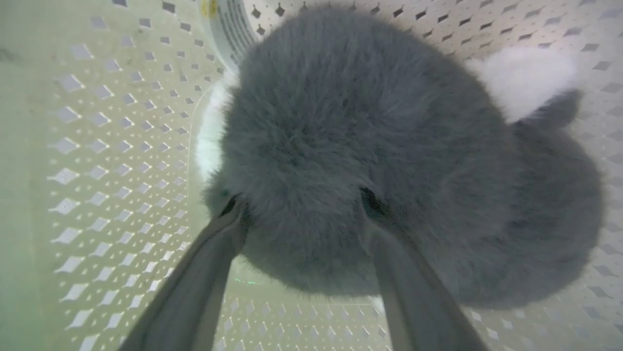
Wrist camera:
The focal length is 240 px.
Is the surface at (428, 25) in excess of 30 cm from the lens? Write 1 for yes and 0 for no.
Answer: 0
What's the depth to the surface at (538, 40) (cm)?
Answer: About 12.2 cm.
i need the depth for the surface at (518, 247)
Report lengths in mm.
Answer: Roughly 102 mm.
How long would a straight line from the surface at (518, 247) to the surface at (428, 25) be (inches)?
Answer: It comes to 4.9 in.
